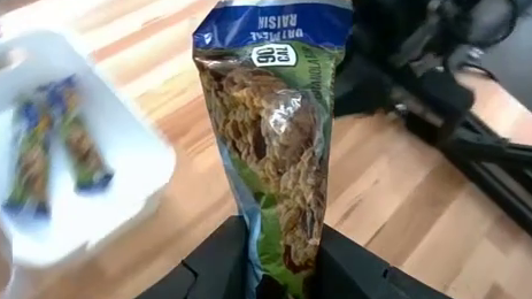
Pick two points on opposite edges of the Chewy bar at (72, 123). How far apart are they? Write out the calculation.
Actual span: about 12.4 cm
Opposite edges: (56, 82), (98, 189)
Apparent span = sqrt((98 - 56)^2 + (189 - 82)^2) = 115 px
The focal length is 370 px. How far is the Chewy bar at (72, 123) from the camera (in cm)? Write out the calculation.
Depth = focal length * actual span / apparent span = 370 * 12.4 / 115 = 39.9 cm
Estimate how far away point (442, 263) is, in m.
0.44
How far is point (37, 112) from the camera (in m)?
0.38
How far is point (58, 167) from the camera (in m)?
0.37
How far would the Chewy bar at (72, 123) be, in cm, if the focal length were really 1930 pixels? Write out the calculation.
Depth = focal length * actual span / apparent span = 1930 * 12.4 / 115 = 208.1 cm
